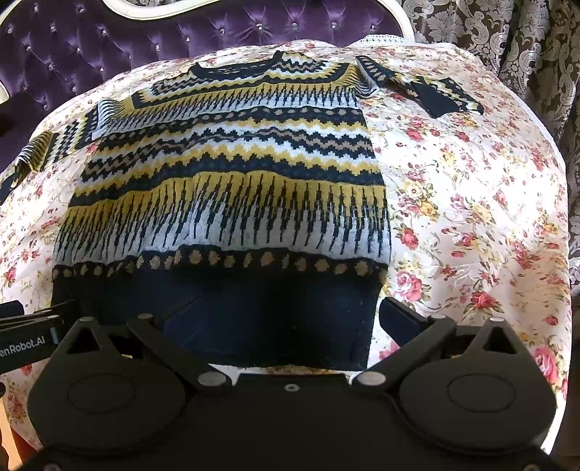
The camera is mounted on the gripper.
Identify whichever of the spot at pixel (377, 138) and the spot at pixel (201, 158) lies farther from the camera.
the spot at pixel (377, 138)
Could you estimate how much farther the spot at pixel (320, 155) is from the camera than the spot at pixel (306, 316)?
~98 mm
How far off is the spot at pixel (425, 164) from whoever took this picture?
~289 mm
How far is the spot at pixel (192, 39) from where the picture was taken?
~526 mm
How far are the spot at pixel (192, 39) and the spot at pixel (265, 54) from each other?
~241 mm
I want to know how far the spot at pixel (265, 54) is from the camera.
~482 mm
